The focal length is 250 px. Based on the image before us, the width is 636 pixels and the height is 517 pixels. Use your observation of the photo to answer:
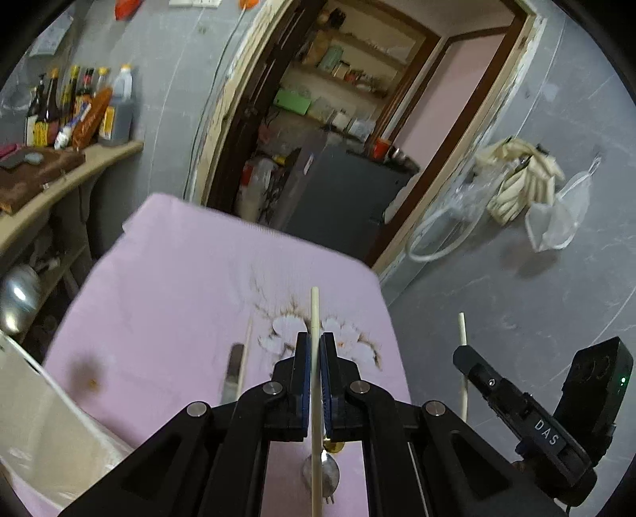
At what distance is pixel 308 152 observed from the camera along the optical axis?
1.15 metres

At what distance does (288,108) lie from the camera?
4.686 feet

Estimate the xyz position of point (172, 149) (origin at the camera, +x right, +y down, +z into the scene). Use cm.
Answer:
(-42.3, -38.2, 56.7)

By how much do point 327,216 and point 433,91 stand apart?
1156mm

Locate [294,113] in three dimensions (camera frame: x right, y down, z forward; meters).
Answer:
(-0.148, -1.219, 1.524)

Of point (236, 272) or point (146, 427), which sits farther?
point (236, 272)

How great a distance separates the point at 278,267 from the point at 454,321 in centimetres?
57.0

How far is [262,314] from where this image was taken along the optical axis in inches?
13.11

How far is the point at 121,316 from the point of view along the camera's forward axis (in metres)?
0.22

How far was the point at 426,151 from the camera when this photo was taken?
1080 mm

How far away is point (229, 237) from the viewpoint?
405 millimetres

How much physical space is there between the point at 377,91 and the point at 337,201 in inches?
47.15

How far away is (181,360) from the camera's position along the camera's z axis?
23.3cm

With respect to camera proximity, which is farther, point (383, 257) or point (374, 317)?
point (383, 257)

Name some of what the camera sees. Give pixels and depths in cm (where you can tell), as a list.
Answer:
- knife (235, 374): 25.2 cm
- pink cloth (179, 278): 30.4 cm
- spoon (331, 474): 20.1 cm
- chopstick (315, 318)
- loose stick (247, 342): 29.1 cm

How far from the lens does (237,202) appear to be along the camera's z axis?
158.6 cm

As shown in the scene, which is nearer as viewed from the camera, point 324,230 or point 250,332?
point 250,332

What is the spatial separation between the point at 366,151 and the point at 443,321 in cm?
88.1
